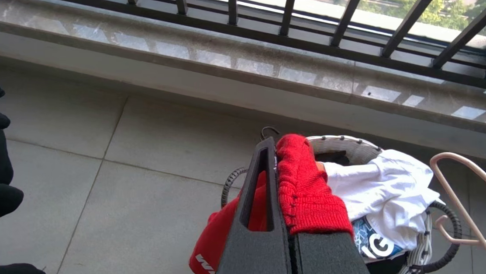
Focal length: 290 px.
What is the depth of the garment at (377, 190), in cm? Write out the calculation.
Real span ≈ 15.5 cm
Endpoints: (363, 216), (399, 151)
Span in pixels = √((399 − 363)² + (216 − 151)²) = 74 px
Depth = focal length × real span / span in pixels = 290 × 15.5 / 74 = 60.7 cm
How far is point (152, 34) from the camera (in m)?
0.753
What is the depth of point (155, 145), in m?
0.941
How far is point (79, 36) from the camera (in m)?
0.739
